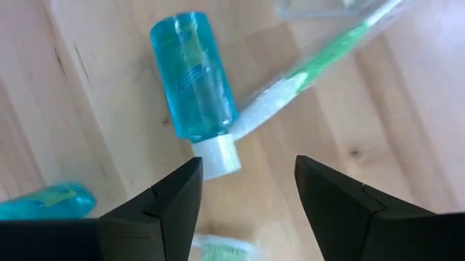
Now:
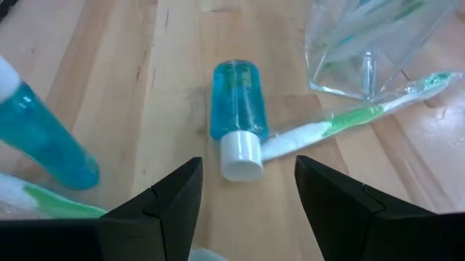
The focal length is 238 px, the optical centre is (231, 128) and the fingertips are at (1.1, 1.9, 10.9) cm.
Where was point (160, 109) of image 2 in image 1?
[113, 104]
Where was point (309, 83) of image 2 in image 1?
[275, 9]
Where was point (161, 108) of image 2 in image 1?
[113, 103]
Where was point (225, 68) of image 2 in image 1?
[164, 38]
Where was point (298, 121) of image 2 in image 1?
[271, 75]
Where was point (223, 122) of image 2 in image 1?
[191, 128]
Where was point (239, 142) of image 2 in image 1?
[214, 153]
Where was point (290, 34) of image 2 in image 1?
out of view
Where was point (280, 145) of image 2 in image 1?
[254, 120]
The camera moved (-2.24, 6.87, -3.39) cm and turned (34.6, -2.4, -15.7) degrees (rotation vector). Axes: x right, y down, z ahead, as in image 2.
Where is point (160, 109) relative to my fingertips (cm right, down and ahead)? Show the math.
In image 1: (113, 104)
Lens distortion: small
Corrected for the turn = (113, 104) rotated by (-34.6, 2.4, 15.7) degrees = (106, 221)
Shift in y = 221 - 109 = 112 px
Pixels from centre = 221 - 128 = 93 px
Depth = (focal length * move down - pixels from centre * move ahead) / shift = (238 * 6.87 - 93 * (-3.39)) / 112 = (1635.06 - (-315.27)) / 112 = 1950.33 / 112 = 17.4 cm
Right of the camera = (x - centre x) * depth / focal length = (160 - 231) * 17.4 / 238 = -5.2 cm
Down from the camera = (y - centre y) * depth / focal length = (109 - 128) * 17.4 / 238 = -1.4 cm
From the fingertips = (right, down, depth) - fingertips = (-5.2, -1.4, 17.4) - (1.1, 1.9, 10.9) = (-6.3, -3.3, 6.5) cm
If I closed now, would that point be between the fingertips? no
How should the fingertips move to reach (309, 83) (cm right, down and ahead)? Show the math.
In image 1: (275, 9)
Lens distortion: small
Corrected for the turn = (275, 9) rotated by (-34.6, 2.4, 15.7) degrees = (291, 176)
Shift in y = 176 - 83 = 93 px
Pixels from centre = 176 - 128 = 48 px
Depth = (focal length * move down - pixels from centre * move ahead) / shift = (238 * 6.87 - 48 * (-3.39)) / 93 = (1635.06 - (-162.72)) / 93 = 1797.78 / 93 = 19.3 cm
Right of the camera = (x - centre x) * depth / focal length = (309 - 231) * 19.3 / 238 = 6.3 cm
Down from the camera = (y - centre y) * depth / focal length = (83 - 128) * 19.3 / 238 = -3.6 cm
From the fingertips = (right, down, depth) - fingertips = (6.3, -3.6, 19.3) - (1.1, 1.9, 10.9) = (5.2, -5.5, 8.4) cm
If I closed now, would that point be between the fingertips? no
